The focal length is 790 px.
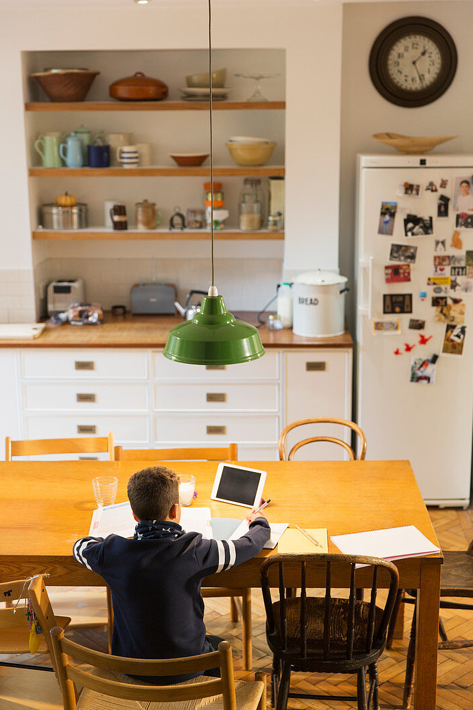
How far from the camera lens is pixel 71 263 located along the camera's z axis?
5.24 m

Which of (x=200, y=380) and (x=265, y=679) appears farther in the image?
(x=200, y=380)

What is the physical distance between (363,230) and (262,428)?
127 centimetres

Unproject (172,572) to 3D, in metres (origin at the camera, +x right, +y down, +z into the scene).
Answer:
(-0.18, 0.62, 2.26)

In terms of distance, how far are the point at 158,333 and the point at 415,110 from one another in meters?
2.06

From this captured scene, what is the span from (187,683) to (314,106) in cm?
336

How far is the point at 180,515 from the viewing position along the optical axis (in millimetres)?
2466

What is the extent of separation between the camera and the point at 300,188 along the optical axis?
4.73 m

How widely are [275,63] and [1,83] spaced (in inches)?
65.2

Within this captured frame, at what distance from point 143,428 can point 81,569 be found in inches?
81.4

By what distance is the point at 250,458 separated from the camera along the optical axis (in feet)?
15.4

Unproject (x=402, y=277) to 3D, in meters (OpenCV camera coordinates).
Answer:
(0.93, -0.43, 4.43)

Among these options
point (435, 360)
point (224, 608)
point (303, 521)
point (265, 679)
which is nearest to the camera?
point (265, 679)

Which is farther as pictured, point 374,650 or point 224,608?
point 224,608

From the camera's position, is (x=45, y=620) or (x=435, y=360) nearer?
(x=45, y=620)

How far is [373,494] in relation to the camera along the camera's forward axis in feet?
10.0

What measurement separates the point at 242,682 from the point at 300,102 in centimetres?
332

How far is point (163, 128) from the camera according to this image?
5.02m

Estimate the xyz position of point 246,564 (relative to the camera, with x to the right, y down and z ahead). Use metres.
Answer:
(0.03, 0.69, 2.61)

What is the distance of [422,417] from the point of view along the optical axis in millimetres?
4608

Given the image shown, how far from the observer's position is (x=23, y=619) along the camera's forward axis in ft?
7.61

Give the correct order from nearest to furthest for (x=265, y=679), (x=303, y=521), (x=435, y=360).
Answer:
(x=265, y=679), (x=303, y=521), (x=435, y=360)

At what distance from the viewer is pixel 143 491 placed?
235 cm
